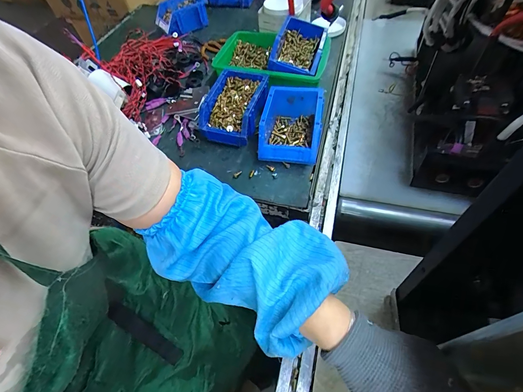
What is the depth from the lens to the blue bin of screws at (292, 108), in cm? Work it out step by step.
Edges: (290, 87), (290, 163)
True span across the view: about 15.0 cm
Span in the image = 163 - 87 = 76 px
Focal length: about 280 px
Distance = focal length * true span / span in the image = 280 * 15.0 / 76 = 55.3 cm
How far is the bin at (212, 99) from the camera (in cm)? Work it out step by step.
Edges: (241, 71), (220, 143)
True span across the view: about 15.9 cm
Span in the image = sqrt((241 - 220)^2 + (143 - 71)^2) = 75 px
Distance = focal length * true span / span in the image = 280 * 15.9 / 75 = 59.4 cm
